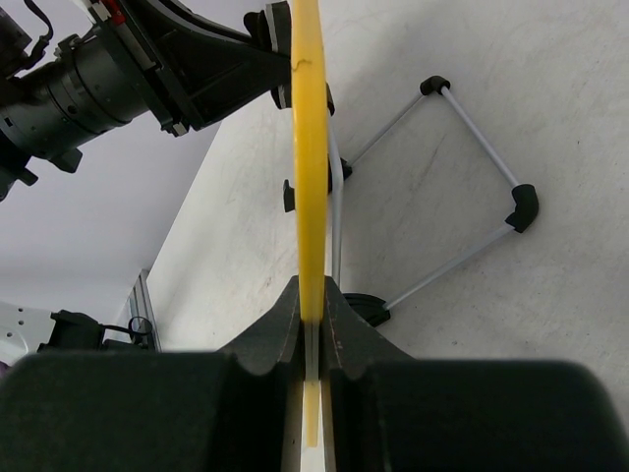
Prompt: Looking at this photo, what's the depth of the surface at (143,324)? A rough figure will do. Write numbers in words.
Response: sixty-four centimetres

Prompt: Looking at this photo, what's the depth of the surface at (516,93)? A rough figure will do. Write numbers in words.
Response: twenty-three centimetres

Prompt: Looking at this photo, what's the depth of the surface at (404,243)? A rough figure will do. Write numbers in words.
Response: twenty-six centimetres

